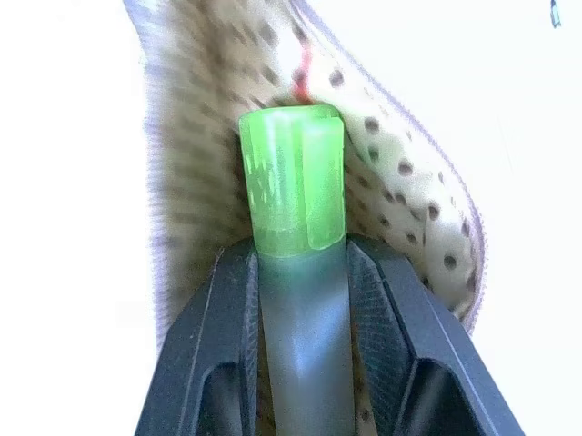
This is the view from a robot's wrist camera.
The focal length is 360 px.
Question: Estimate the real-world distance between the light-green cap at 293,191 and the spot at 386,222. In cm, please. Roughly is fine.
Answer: Roughly 3 centimeters in a straight line.

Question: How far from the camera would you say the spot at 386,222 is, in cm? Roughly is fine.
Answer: The depth is 9 centimeters.

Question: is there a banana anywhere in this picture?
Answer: no, there's no banana in view.

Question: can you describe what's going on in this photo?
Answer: two dark gripper fingers are on either side of what looks like a marker with a bright green cap and a greyish body. behind it is a pale fabric piece with dark polka dots, a purplish edge and a red mark. the surface around it is plain white, with a small bluish thing near the top right corner.

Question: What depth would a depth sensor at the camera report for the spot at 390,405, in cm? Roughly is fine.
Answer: About 7 centimeters.

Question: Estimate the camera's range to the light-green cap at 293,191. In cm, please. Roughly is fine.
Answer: Somewhere near 8 centimeters.

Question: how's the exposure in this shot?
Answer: it's very bright, with the background washed out to nearly pure white.

